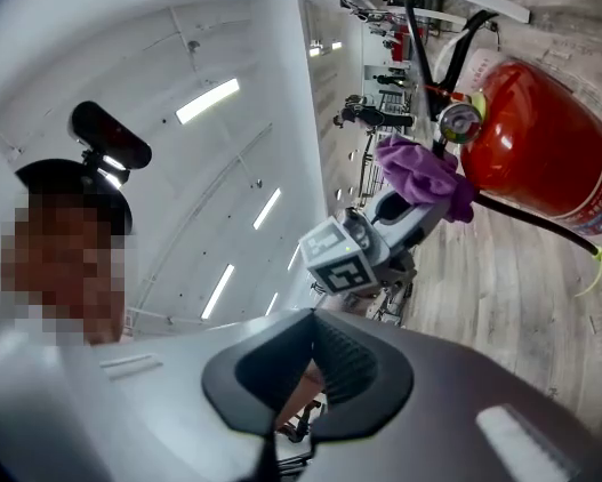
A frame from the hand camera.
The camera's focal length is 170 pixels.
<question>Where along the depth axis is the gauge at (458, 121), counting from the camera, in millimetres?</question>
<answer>84</answer>
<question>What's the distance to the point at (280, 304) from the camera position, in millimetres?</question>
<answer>6224</answer>
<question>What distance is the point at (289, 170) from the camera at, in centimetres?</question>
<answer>494.9</answer>
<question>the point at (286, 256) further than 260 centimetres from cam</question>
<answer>yes</answer>
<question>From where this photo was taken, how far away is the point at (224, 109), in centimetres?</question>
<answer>259.3</answer>
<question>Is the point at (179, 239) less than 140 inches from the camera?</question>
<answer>yes</answer>
